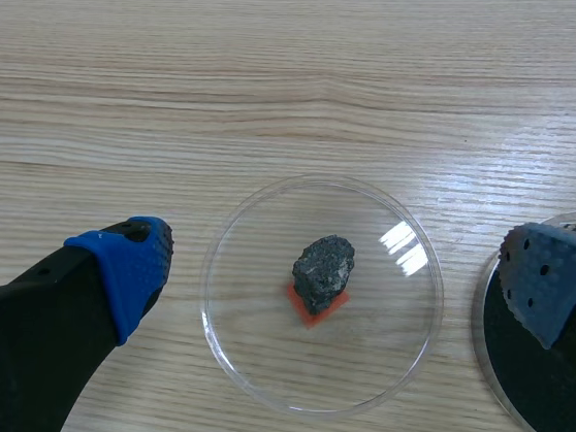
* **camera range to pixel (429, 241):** 0.17 m
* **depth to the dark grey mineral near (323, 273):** 0.14 m
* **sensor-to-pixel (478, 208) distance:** 0.17 m
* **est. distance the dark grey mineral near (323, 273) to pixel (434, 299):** 0.05 m
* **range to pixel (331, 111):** 0.19 m
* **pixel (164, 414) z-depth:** 0.16 m
